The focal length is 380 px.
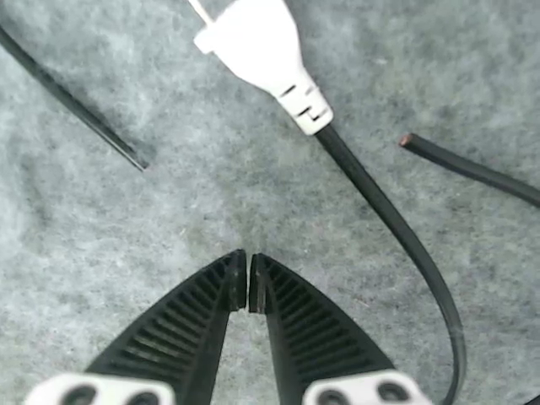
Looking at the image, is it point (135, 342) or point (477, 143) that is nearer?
point (135, 342)

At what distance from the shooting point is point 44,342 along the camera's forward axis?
0.449ft

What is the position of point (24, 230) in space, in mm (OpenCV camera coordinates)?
(-80, 9, 121)

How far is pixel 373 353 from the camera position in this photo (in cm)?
8.5

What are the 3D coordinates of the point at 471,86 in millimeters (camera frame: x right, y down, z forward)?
(53, -32, 104)

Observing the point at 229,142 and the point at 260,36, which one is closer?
the point at 260,36

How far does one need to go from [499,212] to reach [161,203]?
10.5 cm

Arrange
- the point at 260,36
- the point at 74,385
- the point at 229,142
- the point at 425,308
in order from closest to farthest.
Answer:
1. the point at 74,385
2. the point at 260,36
3. the point at 229,142
4. the point at 425,308

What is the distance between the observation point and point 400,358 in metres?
0.139

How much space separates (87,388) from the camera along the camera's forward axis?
7.0 cm

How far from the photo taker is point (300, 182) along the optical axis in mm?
116

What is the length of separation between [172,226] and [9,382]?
0.094 meters

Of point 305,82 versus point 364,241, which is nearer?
point 305,82

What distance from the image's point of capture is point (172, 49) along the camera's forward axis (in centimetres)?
10.2

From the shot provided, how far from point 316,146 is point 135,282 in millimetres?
75

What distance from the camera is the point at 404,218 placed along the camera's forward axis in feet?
0.392

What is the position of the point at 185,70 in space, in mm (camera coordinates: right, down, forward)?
(-25, -36, 104)

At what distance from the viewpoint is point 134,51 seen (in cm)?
10.3

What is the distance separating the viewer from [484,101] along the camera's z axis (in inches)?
4.15

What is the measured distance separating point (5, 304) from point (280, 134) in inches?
4.40

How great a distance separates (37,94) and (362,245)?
0.105 metres

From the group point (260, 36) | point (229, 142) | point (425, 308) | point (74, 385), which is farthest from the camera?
point (425, 308)

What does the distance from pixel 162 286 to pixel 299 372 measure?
0.065 meters
